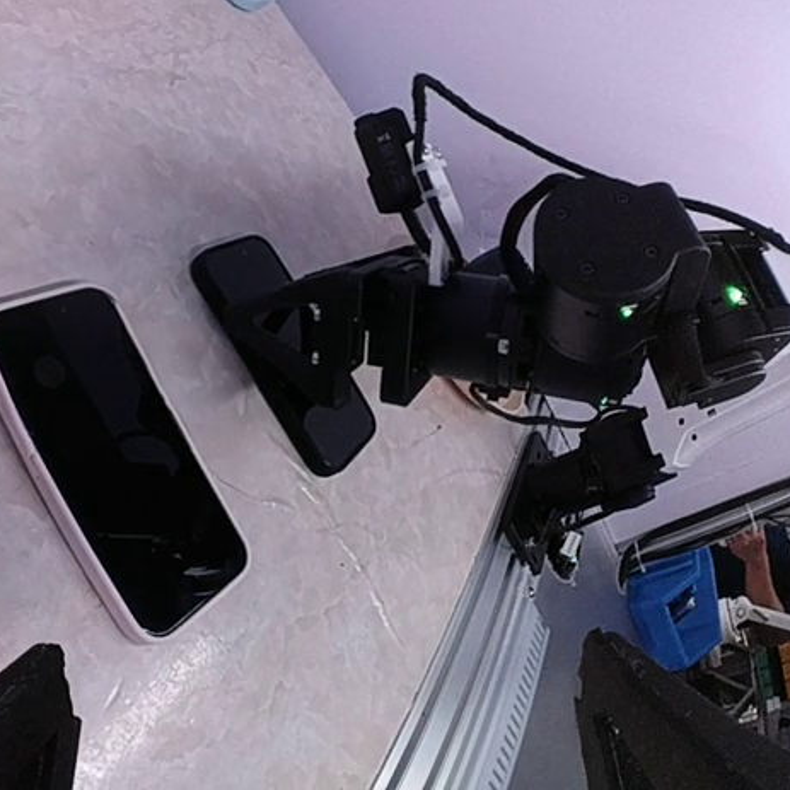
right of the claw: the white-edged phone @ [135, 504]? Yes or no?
No
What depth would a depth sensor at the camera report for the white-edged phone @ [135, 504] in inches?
9.2 inches
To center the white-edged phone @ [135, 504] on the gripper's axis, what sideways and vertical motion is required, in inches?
2.9 inches to the left / 2.4 inches down
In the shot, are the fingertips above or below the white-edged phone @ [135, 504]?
Below
